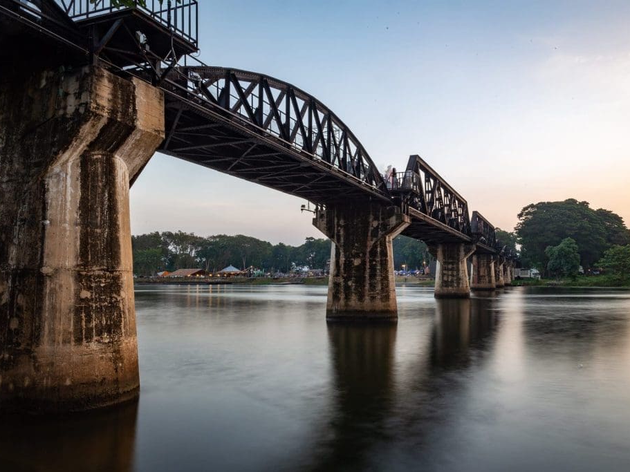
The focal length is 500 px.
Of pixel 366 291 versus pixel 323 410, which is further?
pixel 366 291

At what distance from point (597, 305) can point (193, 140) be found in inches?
2266

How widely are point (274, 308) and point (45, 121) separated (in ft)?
160

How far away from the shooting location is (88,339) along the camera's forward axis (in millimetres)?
12170

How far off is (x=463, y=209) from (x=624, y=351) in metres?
50.9

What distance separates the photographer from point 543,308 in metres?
57.4

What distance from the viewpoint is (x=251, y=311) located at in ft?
185

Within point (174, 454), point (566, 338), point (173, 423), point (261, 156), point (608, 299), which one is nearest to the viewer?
point (174, 454)

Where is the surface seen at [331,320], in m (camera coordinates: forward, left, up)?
(38.39, -1.30, -6.53)

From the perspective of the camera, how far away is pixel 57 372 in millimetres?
11789

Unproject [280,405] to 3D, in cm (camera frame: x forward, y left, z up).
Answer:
(1518, 105, -518)

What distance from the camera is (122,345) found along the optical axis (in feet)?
42.8

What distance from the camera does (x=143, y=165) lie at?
14.7 meters

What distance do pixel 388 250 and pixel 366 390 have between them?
21351 millimetres

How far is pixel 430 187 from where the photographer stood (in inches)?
2132

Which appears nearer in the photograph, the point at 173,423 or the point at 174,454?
the point at 174,454

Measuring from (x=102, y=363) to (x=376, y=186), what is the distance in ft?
91.7

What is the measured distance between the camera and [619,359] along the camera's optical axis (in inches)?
921

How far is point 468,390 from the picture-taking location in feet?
56.4

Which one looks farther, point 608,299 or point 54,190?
point 608,299

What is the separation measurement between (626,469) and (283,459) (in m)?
6.90

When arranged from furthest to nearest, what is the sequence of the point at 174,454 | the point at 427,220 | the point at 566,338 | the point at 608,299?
the point at 608,299, the point at 427,220, the point at 566,338, the point at 174,454

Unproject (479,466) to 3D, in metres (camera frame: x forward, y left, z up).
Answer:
(10.00, -3.34, -4.68)
